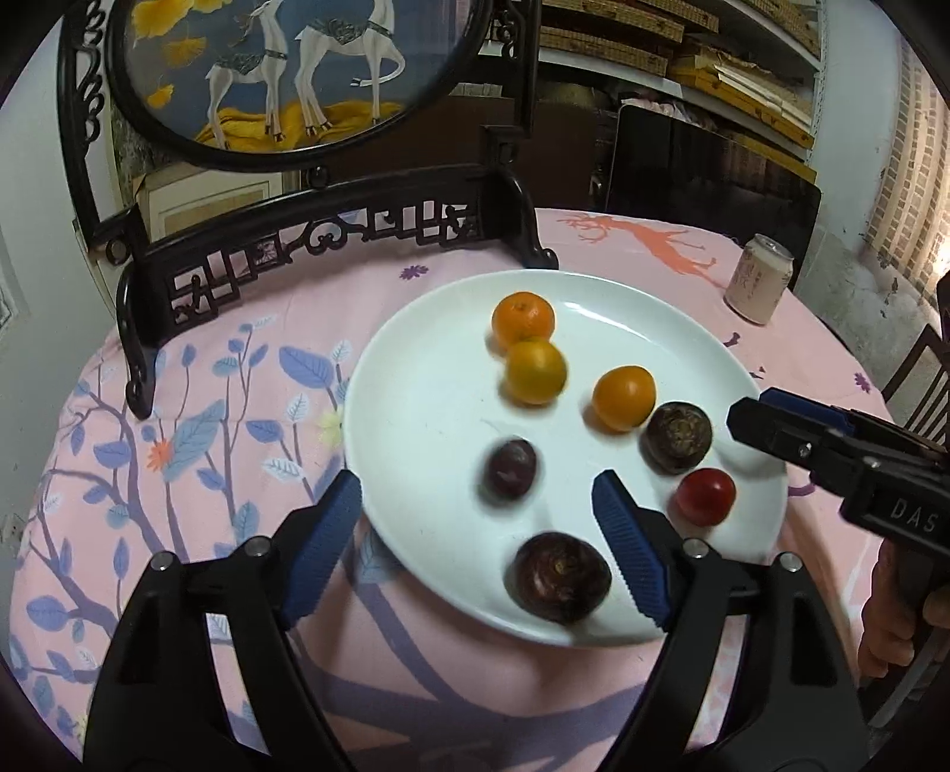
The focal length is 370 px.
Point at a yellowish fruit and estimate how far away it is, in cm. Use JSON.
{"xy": [535, 368], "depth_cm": 19.2}
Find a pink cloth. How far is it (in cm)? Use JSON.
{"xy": [414, 685], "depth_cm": 10.8}
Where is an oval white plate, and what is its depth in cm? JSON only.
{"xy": [423, 419], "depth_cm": 20.0}
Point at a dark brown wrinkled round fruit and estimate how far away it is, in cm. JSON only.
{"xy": [562, 577], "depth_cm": 11.6}
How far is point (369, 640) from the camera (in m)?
0.12
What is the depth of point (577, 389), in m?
0.23
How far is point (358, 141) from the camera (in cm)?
23.3
